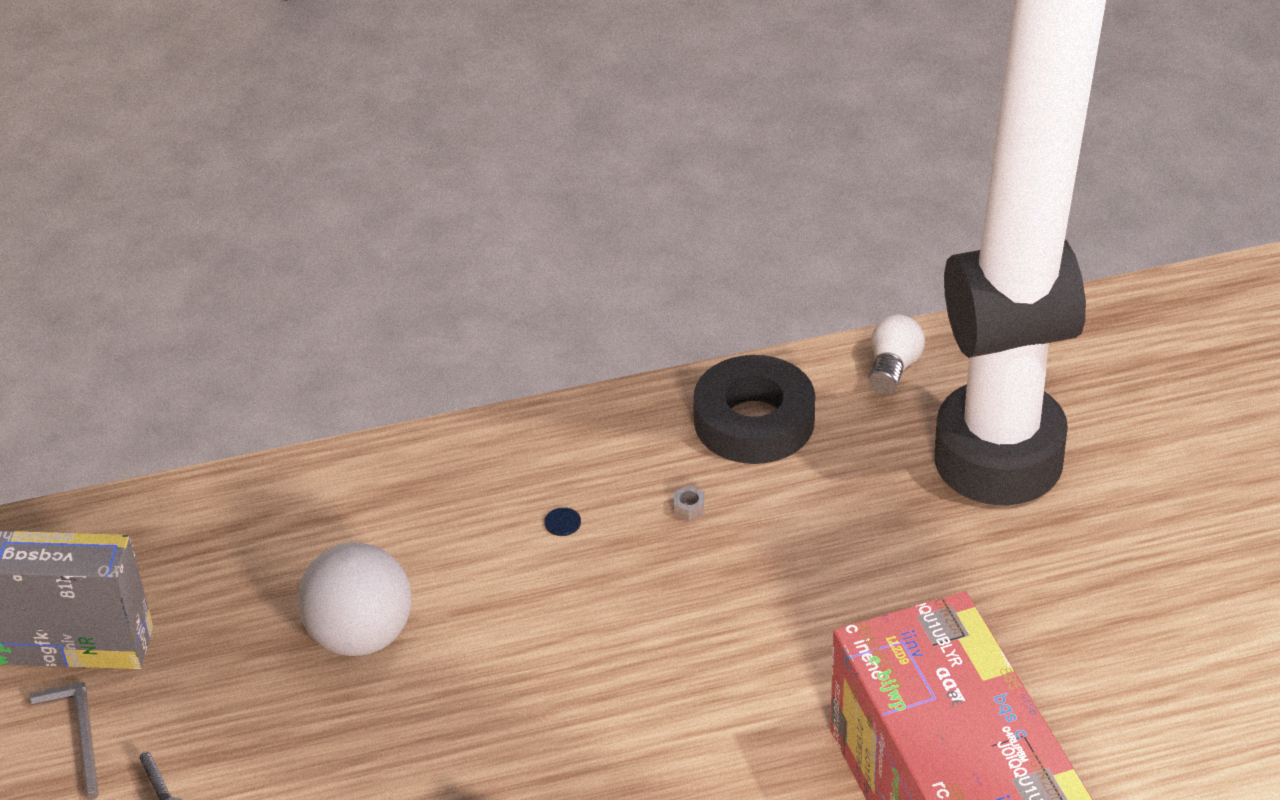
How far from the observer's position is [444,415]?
54.65 inches

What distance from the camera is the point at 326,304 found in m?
2.418

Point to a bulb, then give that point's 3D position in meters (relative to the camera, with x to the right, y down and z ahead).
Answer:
[894,351], at (0.140, -0.027, 1.379)

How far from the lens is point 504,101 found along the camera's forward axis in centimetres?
264.3

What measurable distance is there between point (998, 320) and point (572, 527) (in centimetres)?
25.2

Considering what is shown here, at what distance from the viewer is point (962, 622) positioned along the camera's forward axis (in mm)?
1166

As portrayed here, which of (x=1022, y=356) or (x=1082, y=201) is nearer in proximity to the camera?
(x=1022, y=356)

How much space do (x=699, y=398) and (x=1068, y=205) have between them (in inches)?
10.05

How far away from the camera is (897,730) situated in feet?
3.679

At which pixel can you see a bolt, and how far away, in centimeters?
[155, 777], 120.0 centimeters

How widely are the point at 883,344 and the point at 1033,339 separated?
14.5 cm

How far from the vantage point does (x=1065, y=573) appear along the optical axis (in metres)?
1.288

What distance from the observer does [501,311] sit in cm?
240.3

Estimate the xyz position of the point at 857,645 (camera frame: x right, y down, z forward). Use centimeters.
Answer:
(10.1, 11.4, 115.8)

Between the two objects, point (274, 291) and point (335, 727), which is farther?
point (274, 291)

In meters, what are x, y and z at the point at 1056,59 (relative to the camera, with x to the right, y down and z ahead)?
(0.186, -0.152, 1.115)

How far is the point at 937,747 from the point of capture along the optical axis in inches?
43.85

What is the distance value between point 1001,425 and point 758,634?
169 mm

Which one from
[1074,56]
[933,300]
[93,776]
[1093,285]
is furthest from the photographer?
[933,300]
